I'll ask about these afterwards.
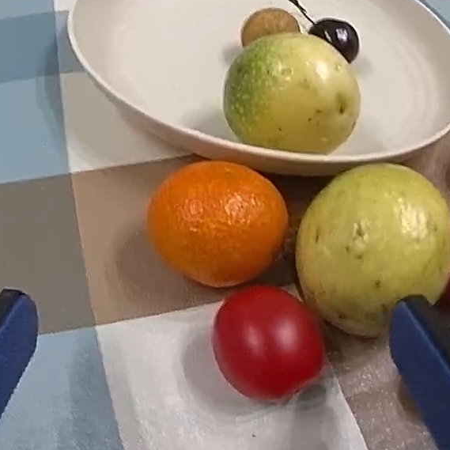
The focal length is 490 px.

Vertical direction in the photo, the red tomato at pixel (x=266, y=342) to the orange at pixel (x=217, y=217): up.
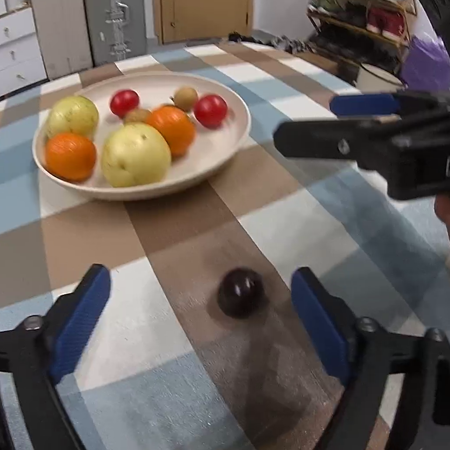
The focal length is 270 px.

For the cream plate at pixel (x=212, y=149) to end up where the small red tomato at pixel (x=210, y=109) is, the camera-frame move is 0.1 inches left, 1.5 inches up and 0.2 inches forward.
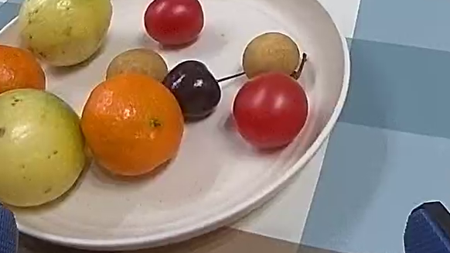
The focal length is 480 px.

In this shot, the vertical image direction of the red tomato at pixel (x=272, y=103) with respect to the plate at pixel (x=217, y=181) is up.
